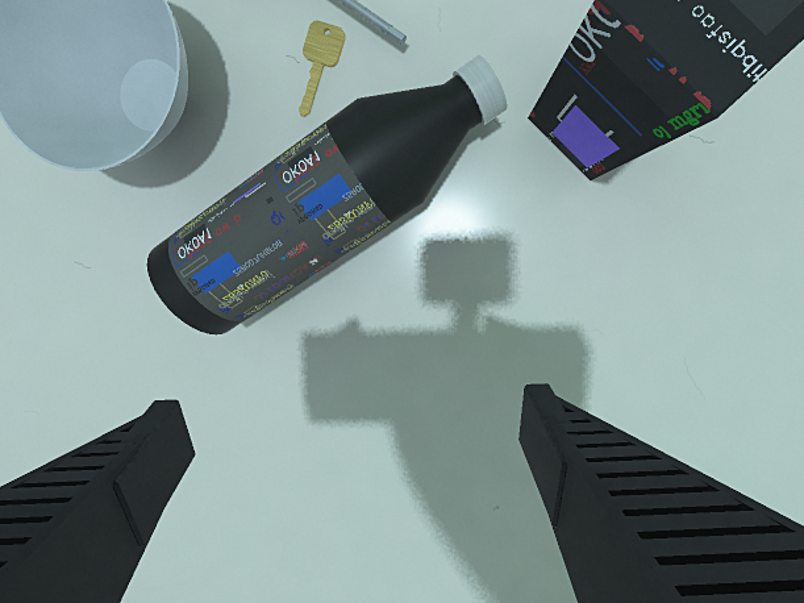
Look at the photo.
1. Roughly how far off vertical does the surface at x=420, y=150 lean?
51 degrees.
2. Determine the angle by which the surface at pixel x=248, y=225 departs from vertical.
86 degrees.
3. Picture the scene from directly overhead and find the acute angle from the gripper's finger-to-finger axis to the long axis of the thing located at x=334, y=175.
30 degrees.
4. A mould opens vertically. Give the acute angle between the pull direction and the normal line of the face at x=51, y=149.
65 degrees.
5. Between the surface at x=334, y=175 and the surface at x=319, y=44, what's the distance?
10.9 centimeters.
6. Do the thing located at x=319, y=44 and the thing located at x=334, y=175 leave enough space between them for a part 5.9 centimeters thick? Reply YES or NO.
NO.
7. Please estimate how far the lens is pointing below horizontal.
79 degrees.
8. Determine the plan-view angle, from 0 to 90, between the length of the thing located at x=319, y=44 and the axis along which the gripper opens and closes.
68 degrees.
